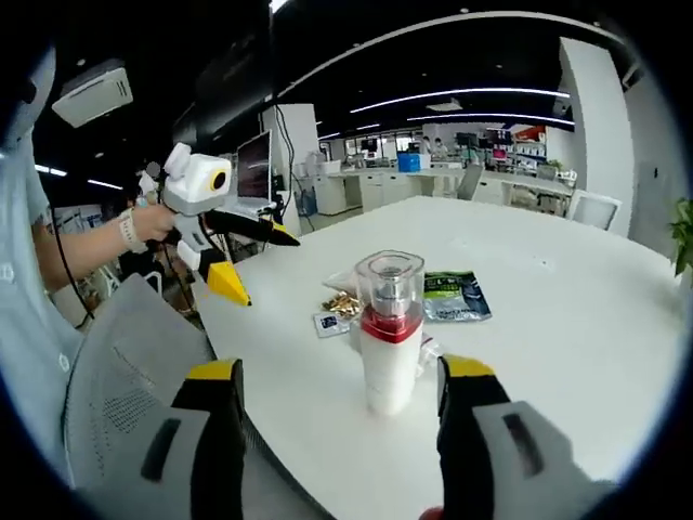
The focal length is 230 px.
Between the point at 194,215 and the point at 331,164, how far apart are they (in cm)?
365.5

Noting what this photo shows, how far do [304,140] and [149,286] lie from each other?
14.946ft

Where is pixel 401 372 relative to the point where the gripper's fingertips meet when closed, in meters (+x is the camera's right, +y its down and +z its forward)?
(0.033, 0.031, 0.027)

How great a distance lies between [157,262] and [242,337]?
1.427 m

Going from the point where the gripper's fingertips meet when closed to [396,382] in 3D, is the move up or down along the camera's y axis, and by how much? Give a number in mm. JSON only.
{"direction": "down", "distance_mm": 44}

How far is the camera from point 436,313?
0.322 metres

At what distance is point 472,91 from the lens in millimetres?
2888

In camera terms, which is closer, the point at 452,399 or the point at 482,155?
the point at 452,399

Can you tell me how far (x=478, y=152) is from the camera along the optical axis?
4014mm

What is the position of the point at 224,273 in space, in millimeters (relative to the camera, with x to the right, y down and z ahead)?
(-104, 13, 182)

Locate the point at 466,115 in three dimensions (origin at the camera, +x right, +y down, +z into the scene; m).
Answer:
(2.993, -3.485, 4.125)

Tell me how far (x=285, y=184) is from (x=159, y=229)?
423.8cm

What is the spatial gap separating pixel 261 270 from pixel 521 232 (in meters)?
0.778

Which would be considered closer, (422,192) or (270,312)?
(270,312)

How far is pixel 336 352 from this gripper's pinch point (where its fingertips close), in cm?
17.4

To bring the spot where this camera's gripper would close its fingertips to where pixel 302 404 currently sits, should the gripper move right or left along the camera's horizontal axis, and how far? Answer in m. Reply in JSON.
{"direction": "left", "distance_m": 0.056}

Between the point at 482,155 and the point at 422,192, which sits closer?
the point at 422,192

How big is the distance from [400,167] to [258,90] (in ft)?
8.189

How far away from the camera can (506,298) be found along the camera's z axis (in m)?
0.315

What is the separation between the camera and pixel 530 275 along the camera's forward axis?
351 millimetres

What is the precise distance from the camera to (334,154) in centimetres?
505.0

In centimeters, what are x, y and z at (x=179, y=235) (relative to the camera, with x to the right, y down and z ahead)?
(-18.6, -2.7, 21.0)

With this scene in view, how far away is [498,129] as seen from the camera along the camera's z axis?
307.9cm

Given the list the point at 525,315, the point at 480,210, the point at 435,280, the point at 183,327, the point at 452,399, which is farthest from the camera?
the point at 480,210

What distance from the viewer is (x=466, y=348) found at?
24.9 centimetres

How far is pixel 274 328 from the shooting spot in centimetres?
34.7

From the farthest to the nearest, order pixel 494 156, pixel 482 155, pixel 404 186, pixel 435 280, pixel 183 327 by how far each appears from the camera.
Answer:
pixel 482 155
pixel 494 156
pixel 404 186
pixel 435 280
pixel 183 327
